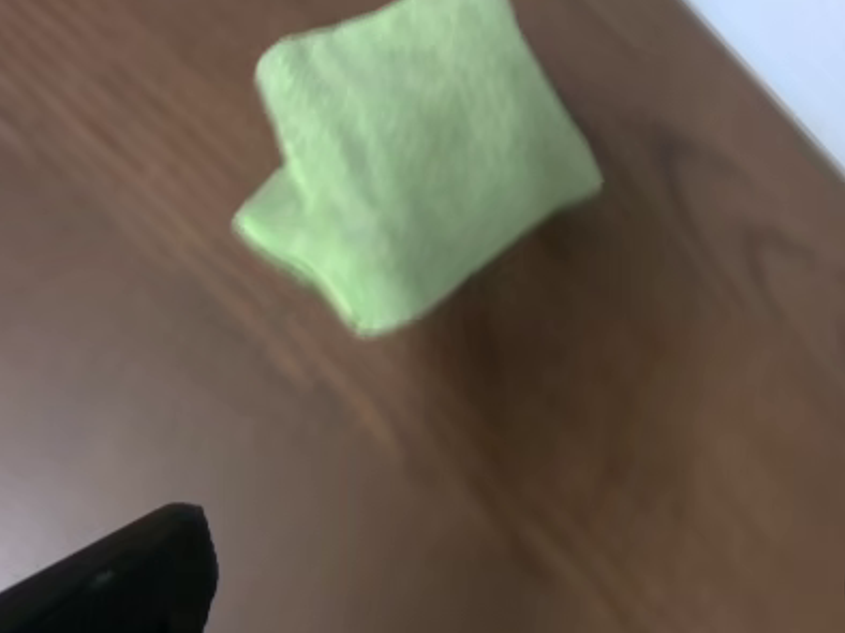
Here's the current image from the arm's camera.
[request] Quick check: fingertips to the cloth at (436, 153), along the approach axis, how far, in metres? Just the number.
[reply] 0.27
[request] sideways move needed to align with the cloth, in metres? Just the number. Positive means right.
[reply] -0.04
